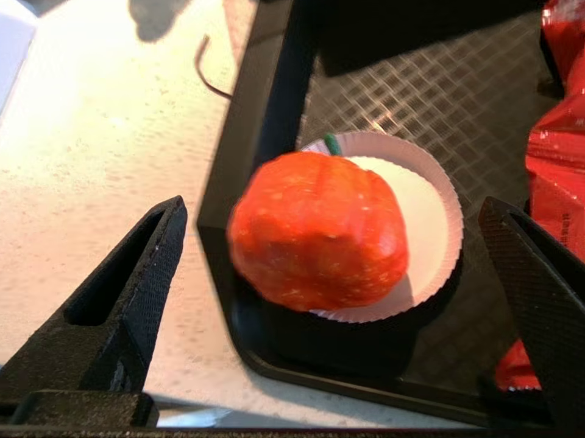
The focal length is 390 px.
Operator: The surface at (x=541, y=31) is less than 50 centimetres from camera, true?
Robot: Yes.
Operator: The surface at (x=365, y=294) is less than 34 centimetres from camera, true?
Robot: Yes.
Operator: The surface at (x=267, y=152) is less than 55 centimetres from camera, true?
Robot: Yes.
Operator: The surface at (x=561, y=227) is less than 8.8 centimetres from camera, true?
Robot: No.
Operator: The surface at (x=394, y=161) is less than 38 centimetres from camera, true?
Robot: Yes.
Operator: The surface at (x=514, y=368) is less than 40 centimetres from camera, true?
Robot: Yes.
